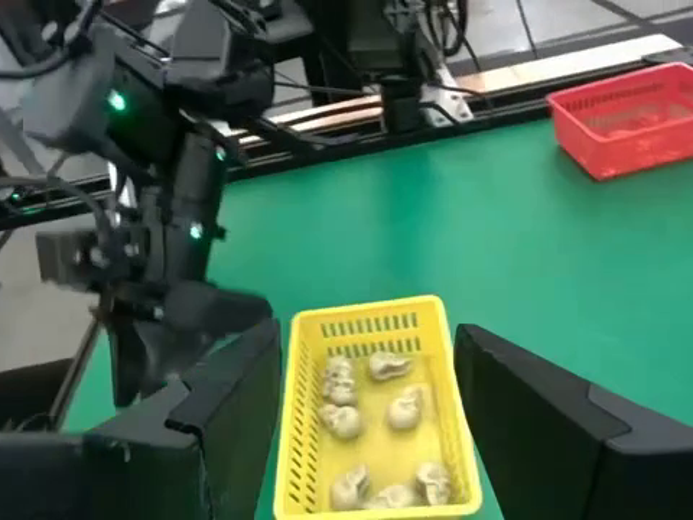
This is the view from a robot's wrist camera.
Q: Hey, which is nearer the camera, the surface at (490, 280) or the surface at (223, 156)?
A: surface at (223, 156)
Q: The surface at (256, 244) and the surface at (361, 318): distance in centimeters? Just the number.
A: 22.9
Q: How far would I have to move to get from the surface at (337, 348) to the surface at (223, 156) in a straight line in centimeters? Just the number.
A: 17.1
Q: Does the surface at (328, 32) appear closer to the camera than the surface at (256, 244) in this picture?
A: no
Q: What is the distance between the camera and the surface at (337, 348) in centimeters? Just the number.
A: 37.4
